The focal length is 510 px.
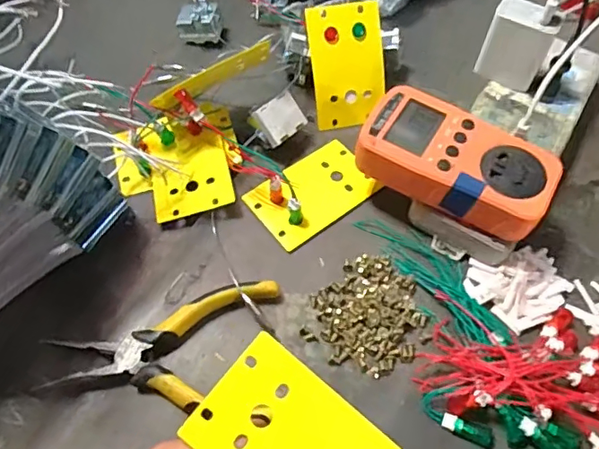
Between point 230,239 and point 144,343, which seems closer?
point 144,343

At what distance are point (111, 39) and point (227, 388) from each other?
355 millimetres

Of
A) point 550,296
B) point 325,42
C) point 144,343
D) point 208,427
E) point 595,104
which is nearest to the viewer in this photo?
point 208,427

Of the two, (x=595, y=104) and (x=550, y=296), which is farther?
(x=595, y=104)

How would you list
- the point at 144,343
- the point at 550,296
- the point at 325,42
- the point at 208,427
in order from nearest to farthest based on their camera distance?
the point at 208,427 → the point at 144,343 → the point at 550,296 → the point at 325,42

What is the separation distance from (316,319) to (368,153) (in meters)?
0.12

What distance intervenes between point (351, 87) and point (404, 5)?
0.14m

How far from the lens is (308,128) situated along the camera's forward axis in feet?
1.41

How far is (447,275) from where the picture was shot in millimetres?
358

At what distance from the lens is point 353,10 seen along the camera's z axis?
40.8 centimetres

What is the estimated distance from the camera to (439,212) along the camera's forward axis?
0.36 metres

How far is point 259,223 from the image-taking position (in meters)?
0.38

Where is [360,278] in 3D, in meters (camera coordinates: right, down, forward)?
(0.042, 0.038, 0.358)

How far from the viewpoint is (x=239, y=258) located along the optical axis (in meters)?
0.37

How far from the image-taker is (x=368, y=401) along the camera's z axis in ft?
1.05

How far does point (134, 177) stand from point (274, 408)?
0.781ft

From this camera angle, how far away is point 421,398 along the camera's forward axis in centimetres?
31.7

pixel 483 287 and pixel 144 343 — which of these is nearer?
pixel 144 343

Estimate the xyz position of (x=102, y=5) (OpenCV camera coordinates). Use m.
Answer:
(-0.183, -0.204, 0.480)

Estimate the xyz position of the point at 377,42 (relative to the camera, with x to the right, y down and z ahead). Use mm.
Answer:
(63, -147, 417)

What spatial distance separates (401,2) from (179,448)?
1.417ft

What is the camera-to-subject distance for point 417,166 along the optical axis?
0.34 metres

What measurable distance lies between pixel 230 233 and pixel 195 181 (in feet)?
0.16
